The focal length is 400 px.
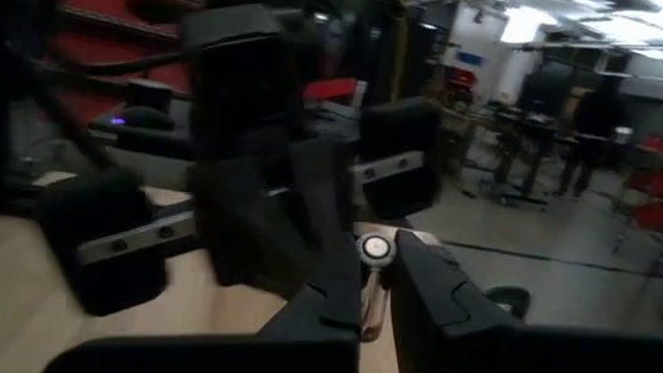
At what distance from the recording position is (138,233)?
0.568 ft

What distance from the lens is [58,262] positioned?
16.3cm

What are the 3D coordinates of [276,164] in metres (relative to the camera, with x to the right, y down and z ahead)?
(-0.025, -0.010, 0.183)

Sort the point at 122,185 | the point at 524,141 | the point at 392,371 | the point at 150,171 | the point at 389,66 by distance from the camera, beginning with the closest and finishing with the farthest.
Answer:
the point at 122,185, the point at 392,371, the point at 150,171, the point at 389,66, the point at 524,141

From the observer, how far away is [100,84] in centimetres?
227.9

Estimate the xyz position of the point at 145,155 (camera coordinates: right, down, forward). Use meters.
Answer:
(-0.416, -0.070, 0.895)

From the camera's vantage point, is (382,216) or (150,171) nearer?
(382,216)

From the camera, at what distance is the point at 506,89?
4.925 meters

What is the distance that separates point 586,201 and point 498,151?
1159 millimetres

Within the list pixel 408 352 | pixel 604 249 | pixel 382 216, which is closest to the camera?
pixel 408 352

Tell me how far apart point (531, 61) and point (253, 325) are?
5.251 meters

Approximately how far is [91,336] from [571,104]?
511.5 centimetres

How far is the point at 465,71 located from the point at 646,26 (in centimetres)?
192.5

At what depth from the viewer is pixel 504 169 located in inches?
177.40

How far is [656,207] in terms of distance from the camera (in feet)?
11.463

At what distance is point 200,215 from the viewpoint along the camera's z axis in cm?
16.8

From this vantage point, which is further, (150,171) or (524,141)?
(524,141)

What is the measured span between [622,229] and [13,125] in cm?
515.0

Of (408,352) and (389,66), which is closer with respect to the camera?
(408,352)

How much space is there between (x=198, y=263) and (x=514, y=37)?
17.076 feet

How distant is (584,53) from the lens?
4660 millimetres

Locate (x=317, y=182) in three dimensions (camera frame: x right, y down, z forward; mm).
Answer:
(-6, -2, 171)

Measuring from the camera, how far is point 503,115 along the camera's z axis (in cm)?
443.4
